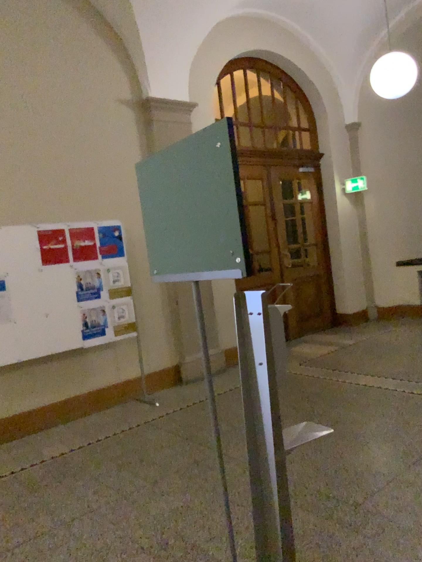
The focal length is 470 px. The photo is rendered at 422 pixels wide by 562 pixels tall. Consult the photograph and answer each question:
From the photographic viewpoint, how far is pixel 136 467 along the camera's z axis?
3381mm

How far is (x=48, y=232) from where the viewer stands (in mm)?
4387

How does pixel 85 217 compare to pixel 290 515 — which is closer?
pixel 290 515

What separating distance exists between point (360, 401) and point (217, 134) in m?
3.51

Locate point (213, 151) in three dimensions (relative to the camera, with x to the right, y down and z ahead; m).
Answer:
(0.01, -0.32, 1.22)

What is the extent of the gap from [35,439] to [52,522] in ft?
4.98

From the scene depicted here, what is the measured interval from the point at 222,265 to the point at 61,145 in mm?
4184

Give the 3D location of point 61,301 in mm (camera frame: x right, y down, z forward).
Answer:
(-1402, 245, 4445)

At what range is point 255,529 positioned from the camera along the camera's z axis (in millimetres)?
2266

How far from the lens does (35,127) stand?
4.66 meters

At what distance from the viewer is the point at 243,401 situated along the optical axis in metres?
1.62

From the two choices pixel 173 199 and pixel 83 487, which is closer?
pixel 173 199

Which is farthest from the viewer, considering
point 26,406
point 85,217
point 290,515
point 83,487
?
point 85,217

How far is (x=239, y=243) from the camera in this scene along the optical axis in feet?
3.92

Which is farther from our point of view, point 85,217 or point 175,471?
point 85,217

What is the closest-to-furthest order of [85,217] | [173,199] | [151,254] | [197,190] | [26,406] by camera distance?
[197,190] → [173,199] → [151,254] → [26,406] → [85,217]

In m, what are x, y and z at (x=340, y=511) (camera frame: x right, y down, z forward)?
(0.71, 1.28, 2.55)

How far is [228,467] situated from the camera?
121 inches

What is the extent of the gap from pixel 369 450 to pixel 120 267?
292cm

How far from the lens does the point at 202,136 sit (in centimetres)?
127

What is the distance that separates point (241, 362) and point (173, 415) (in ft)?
9.78

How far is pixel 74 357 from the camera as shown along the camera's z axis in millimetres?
4738

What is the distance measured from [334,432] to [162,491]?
53.9 inches
